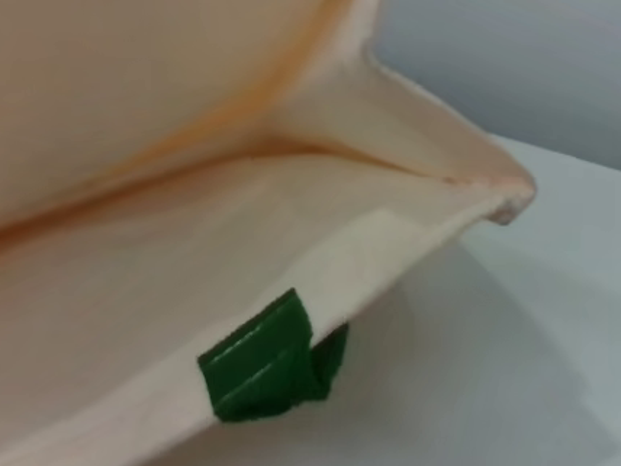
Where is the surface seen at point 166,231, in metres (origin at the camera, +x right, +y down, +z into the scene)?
(-0.056, -0.001, 0.338)

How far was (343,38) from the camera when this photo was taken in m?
0.279

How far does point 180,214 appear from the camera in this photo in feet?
1.120

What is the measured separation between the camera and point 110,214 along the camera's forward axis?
34.9 centimetres

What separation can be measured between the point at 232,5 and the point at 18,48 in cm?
6.9

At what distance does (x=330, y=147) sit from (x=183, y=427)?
0.114 m

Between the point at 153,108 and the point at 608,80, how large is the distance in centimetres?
22.0

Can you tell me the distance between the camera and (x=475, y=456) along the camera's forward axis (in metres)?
0.292

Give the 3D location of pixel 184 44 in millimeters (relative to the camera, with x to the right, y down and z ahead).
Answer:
(-42, -63, 295)

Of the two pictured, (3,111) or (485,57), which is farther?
(485,57)

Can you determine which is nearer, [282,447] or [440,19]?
[282,447]

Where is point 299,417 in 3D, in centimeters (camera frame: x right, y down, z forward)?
(-0.4, 6.5, 31.1)

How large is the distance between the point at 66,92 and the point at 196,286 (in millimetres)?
81

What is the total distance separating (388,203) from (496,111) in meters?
0.200

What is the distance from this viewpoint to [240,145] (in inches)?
13.51

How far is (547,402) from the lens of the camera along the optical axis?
0.305 metres

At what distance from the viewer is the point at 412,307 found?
0.348 meters

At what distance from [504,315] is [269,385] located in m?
0.121

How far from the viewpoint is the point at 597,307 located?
0.337m

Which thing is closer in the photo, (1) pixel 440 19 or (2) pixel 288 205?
(2) pixel 288 205

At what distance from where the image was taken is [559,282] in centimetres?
34.9
